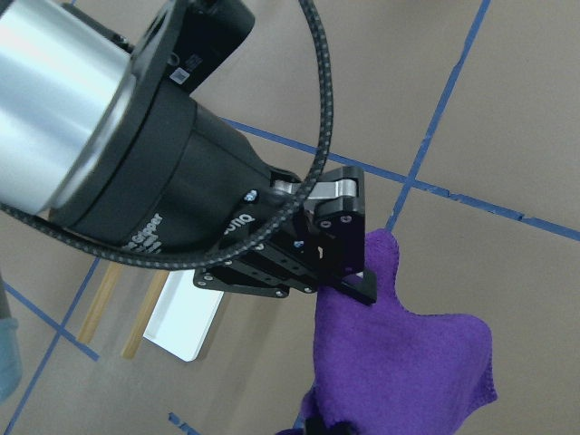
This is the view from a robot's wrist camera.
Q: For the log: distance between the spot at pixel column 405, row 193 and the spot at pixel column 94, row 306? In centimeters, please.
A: 38.7
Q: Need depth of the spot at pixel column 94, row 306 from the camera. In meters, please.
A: 0.474
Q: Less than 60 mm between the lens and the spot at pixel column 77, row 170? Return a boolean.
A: false
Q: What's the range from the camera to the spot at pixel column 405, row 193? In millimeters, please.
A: 513
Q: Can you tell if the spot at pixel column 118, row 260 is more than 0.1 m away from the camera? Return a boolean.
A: true
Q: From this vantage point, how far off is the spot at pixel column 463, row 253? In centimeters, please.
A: 47.1
